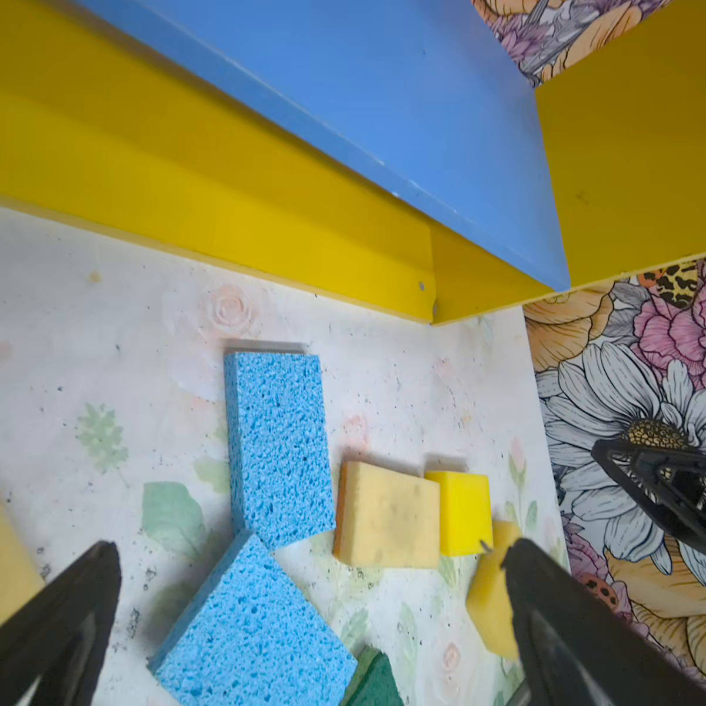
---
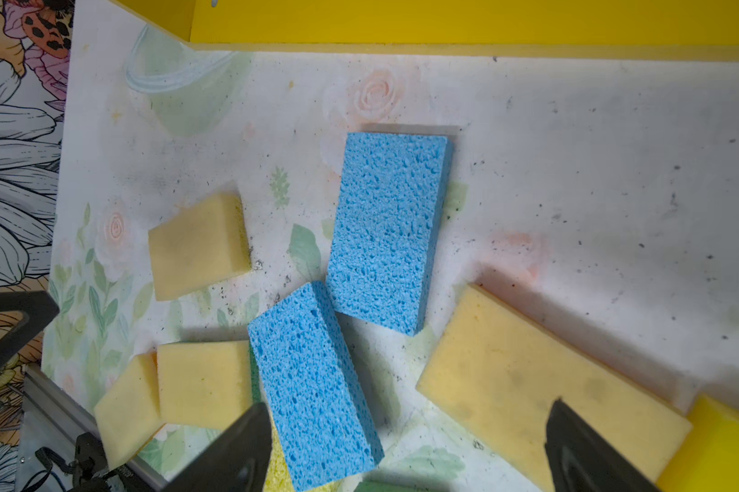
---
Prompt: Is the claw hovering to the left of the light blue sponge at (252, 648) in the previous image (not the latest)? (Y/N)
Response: N

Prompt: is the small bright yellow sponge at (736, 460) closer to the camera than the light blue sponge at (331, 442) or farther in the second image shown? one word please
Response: closer

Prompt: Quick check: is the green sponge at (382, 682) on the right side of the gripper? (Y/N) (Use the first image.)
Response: Y

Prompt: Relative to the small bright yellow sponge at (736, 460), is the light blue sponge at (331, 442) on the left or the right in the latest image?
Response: left

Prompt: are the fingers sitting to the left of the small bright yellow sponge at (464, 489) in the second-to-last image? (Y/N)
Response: Y

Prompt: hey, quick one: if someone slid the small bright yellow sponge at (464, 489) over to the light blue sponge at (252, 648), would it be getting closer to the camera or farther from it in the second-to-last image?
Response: closer

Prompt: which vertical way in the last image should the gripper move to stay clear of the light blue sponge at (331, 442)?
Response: up

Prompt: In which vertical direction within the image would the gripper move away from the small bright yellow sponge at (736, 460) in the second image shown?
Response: up

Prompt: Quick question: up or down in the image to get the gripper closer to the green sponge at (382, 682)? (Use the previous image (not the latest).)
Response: down

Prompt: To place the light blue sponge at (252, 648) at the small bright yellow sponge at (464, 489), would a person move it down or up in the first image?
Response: up

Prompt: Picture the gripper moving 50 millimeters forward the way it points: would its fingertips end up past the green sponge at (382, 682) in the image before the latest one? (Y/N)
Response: N

